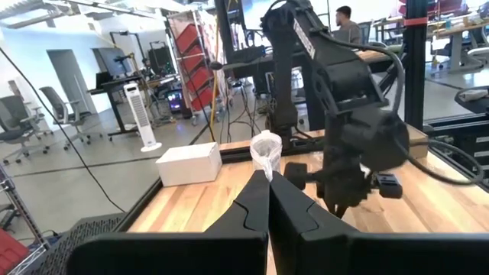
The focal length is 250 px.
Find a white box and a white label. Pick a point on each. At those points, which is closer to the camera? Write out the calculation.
White box: at (189, 164), depth ≈ 68.0 cm
White label: at (308, 45), depth ≈ 39.9 cm
Depths: 39.9 < 68.0
Closer to the camera: white label
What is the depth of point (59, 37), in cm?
459.6
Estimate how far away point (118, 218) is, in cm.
88.0
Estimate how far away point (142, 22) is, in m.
4.67
